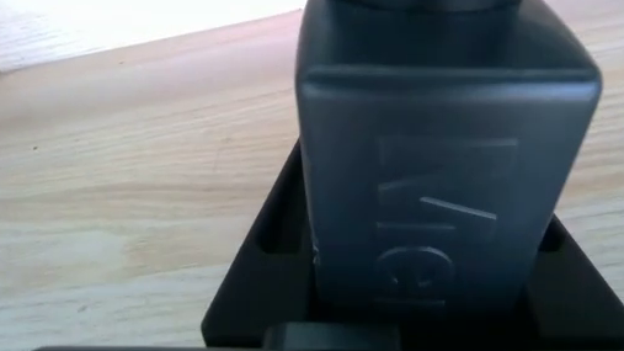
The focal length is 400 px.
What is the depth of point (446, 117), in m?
0.050
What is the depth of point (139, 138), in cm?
24.9
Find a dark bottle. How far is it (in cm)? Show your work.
Location: (448, 74)
Edges: (299, 121), (588, 121)
Size in pixels = 588 - 299 = 289 px
Actual size: about 3.7 cm
Distance = focal length * actual size / size in pixels = 400 * 3.7 / 289 = 5.1 cm
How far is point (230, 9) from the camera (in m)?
0.386
